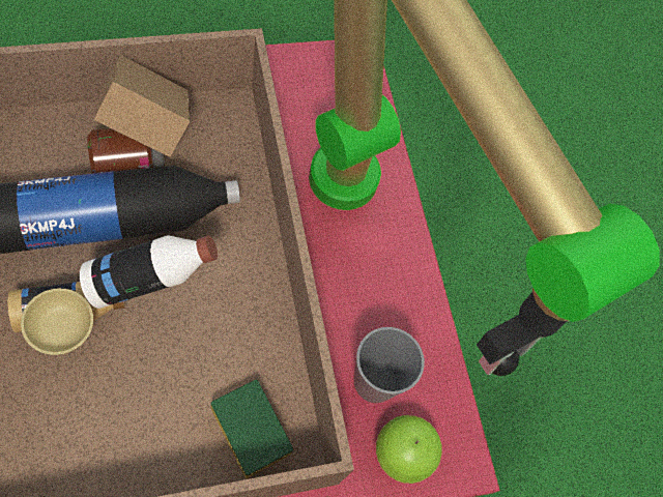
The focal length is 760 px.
Operator: Check the photo: how much farther is the point at x=621, y=16 than the sponge at pixel x=251, y=429?
(a) 42.8 in
(b) 60.6 in
Robot: b
Operator: Where along the depth axis is the bottle at pixel x=106, y=206, counting from the camera?
(a) 10.6 in
(b) 5.6 in
(c) 19.8 in
(d) 37.1 in
Robot: d
Operator: Find the distance between the point at x=591, y=217 and the camera.
(a) 77.4 in
(b) 53.6 in
(c) 37.1 in
(d) 25.7 in
Robot: d
